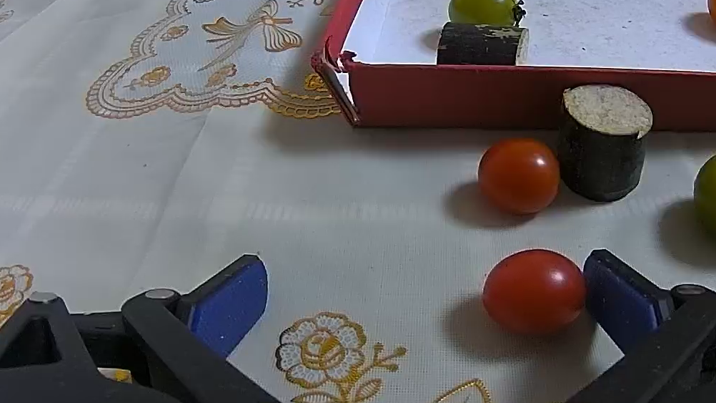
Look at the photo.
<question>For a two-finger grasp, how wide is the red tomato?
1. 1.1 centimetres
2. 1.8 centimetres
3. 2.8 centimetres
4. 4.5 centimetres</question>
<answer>3</answer>
